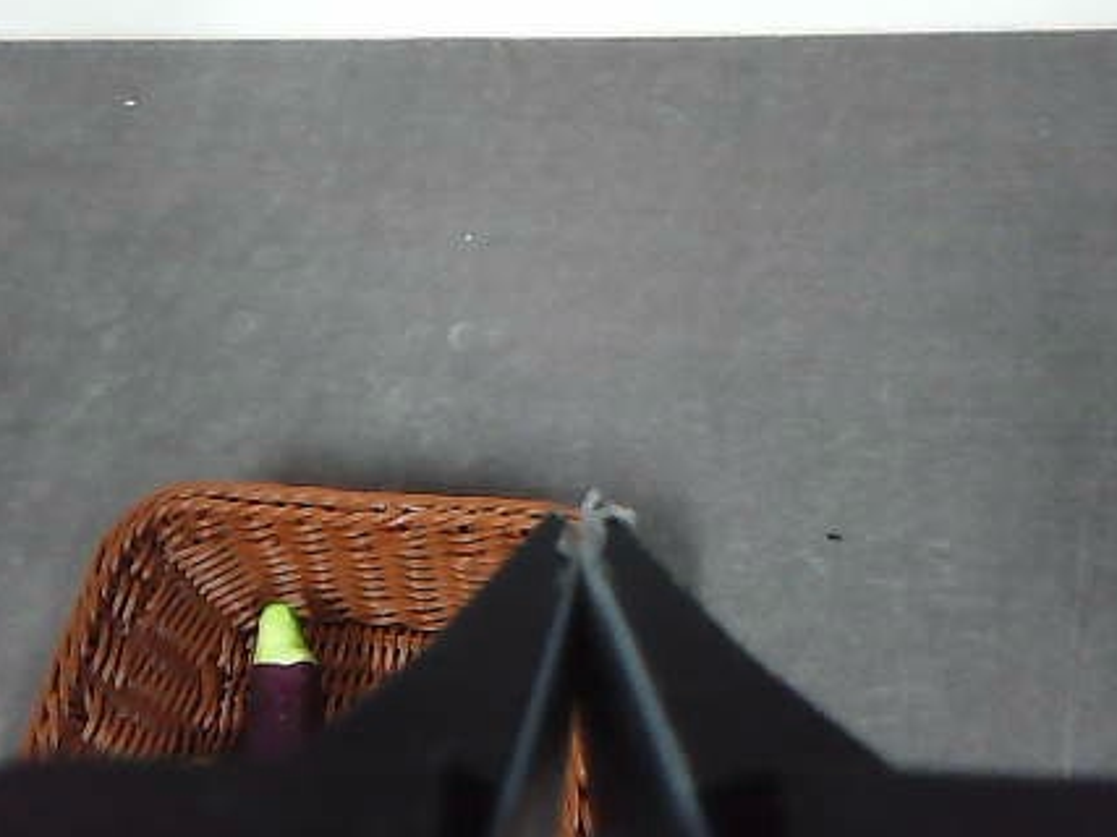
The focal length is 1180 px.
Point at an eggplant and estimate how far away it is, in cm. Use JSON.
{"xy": [286, 681], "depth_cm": 40.3}
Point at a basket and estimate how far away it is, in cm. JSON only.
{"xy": [378, 568], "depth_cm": 43.1}
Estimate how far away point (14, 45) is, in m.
0.667
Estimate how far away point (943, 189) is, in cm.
55.3
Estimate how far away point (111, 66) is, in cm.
65.0
